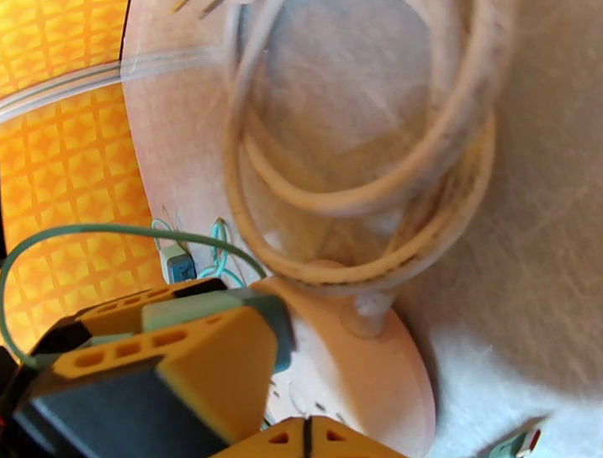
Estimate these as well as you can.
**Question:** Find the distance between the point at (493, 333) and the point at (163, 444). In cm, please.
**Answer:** 8.6 cm.

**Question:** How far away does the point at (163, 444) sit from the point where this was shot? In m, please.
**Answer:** 0.063 m.

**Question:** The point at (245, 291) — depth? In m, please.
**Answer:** 0.118 m.

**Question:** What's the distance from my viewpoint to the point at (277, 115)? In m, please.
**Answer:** 0.138 m.

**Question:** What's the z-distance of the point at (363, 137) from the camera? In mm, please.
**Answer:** 102 mm.

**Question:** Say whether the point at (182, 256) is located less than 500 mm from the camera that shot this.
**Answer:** Yes.

